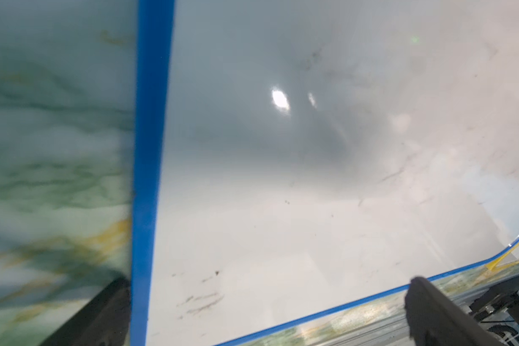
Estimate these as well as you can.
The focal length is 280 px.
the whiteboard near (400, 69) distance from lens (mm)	79
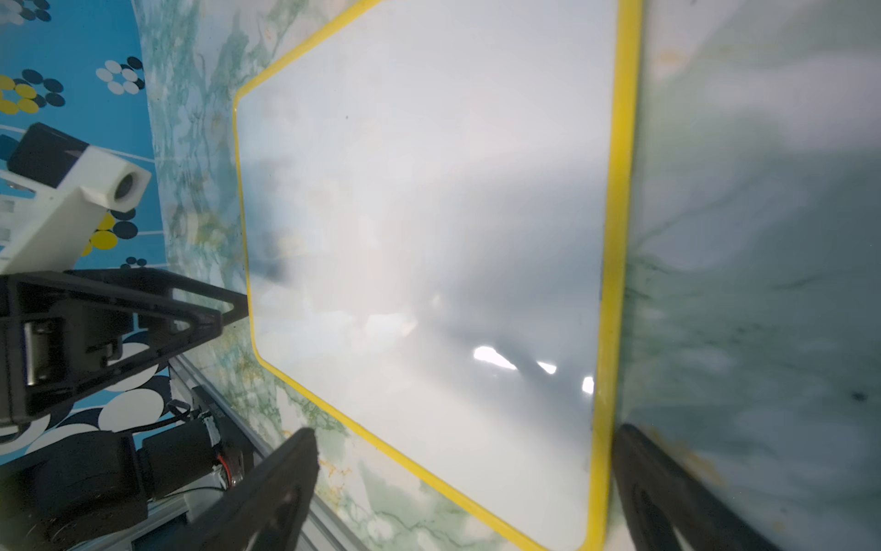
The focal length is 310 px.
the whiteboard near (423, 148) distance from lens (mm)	134
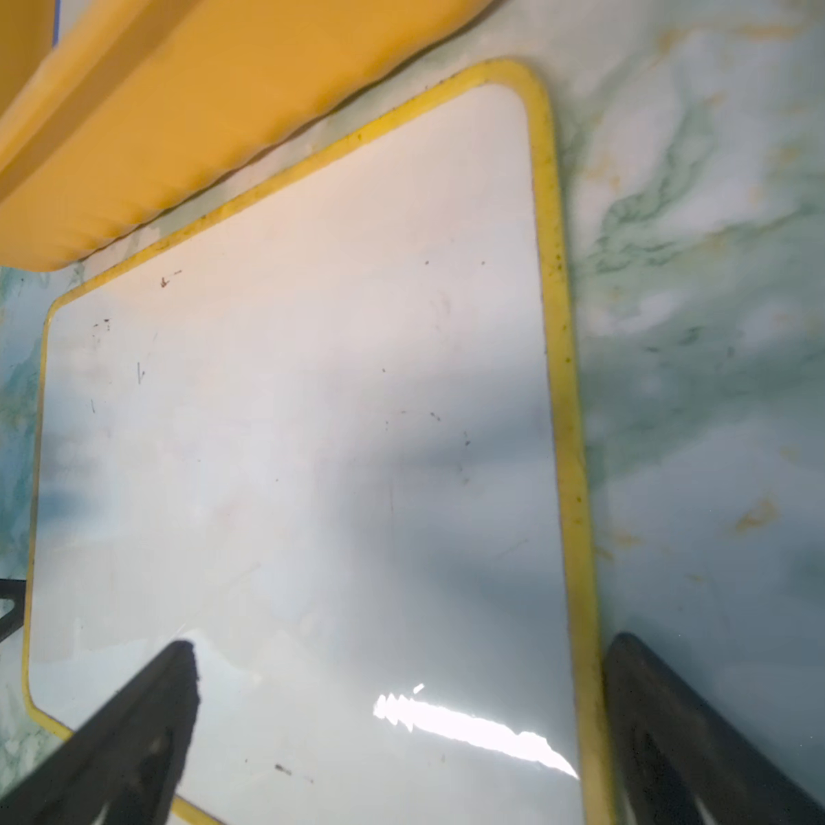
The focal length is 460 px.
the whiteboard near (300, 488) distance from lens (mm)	148
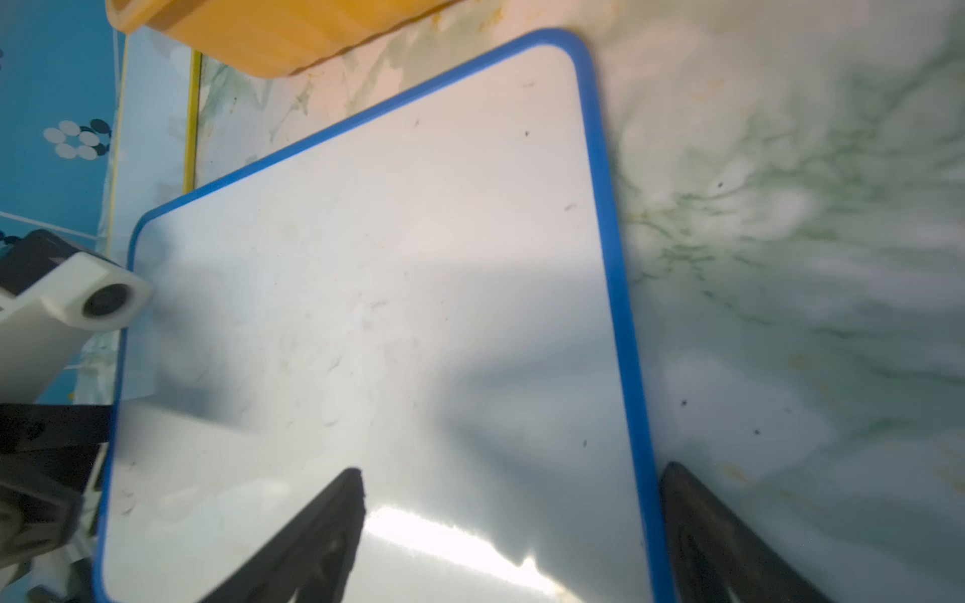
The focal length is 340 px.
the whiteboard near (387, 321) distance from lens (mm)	145
